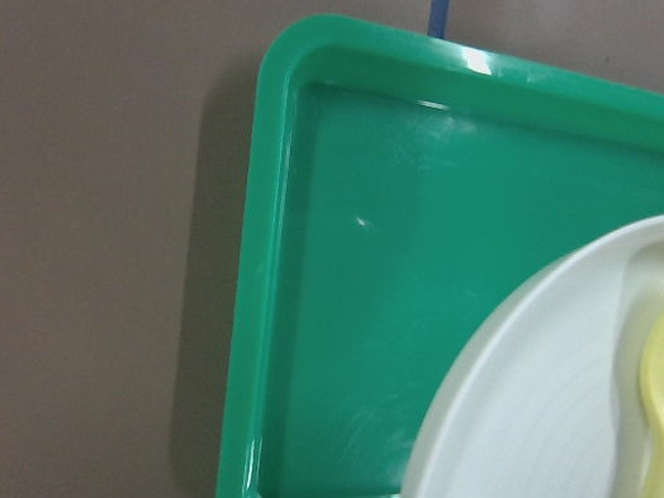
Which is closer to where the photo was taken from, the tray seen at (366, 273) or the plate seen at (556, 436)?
The plate

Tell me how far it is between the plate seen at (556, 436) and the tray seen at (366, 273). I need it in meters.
0.164 m

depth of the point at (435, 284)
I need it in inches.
13.5 in

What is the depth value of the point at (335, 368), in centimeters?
33.2 cm

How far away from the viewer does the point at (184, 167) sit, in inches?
12.5 in

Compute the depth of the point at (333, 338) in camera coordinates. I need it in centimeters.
33.1 cm

